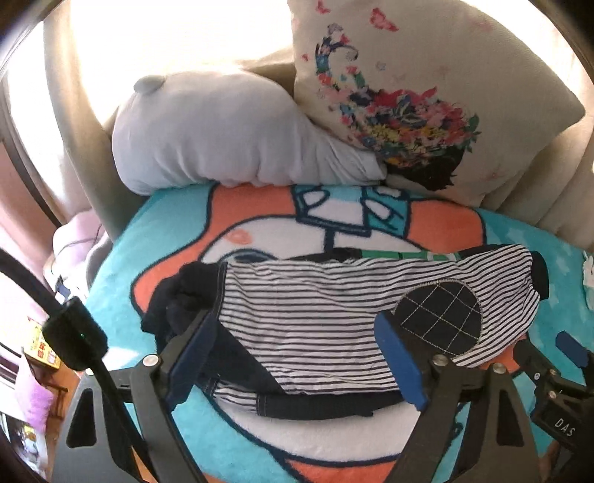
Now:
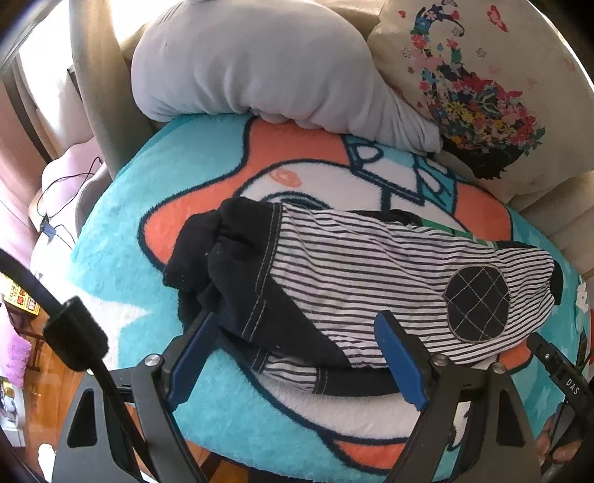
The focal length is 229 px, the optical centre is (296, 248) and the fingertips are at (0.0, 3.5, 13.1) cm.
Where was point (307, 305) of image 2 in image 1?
[249, 343]
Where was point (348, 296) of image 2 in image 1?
[285, 333]
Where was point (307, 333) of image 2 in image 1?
[246, 365]
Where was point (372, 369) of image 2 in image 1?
[306, 395]
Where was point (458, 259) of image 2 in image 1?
[404, 282]
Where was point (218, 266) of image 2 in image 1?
[174, 316]
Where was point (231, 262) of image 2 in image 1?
[184, 312]
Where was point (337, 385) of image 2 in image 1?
[276, 408]
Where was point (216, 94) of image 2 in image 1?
[177, 172]
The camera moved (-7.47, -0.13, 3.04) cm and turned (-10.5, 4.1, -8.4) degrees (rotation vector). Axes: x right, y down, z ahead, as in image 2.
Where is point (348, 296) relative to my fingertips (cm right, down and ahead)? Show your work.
Same point in image 1: (285, 333)
Lens distortion: small
Without the rotation = (285, 333) rotated by (10.5, -4.1, 8.4) degrees = (261, 285)
Parallax in x = 261 − 348 = -87 px
Pixels from centre = 261 − 296 = -35 px
Depth = (focal length × move right − pixels from centre × move ahead) / parallax = (229 × (-7.47) − (-35) × 3.04) / (-87) = (-1710.63 − (-106.4)) / (-87) = -1604.23 / (-87) = 18.4 cm
Right of the camera ≈ 4.3 cm
Down from the camera ≈ 4.0 cm
From the fingertips = (right, down, depth) − fingertips = (4.3, 4.0, 18.4) − (0.0, 3.5, 13.1) = (4.3, 0.5, 5.3) cm
If I closed now, would that point be between the fingertips? no
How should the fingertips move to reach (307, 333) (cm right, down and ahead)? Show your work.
Same point in image 1: (246, 365)
Lens distortion: too large to triangulate
Depth ≈ 15.3 cm
Right of the camera ≈ 0.8 cm
Down from the camera ≈ 5.9 cm
From the fingertips = (right, down, depth) − fingertips = (0.8, 5.9, 15.3) − (0.0, 3.5, 13.1) = (0.8, 2.4, 2.2) cm
If I closed now, would that point be between the fingertips? no
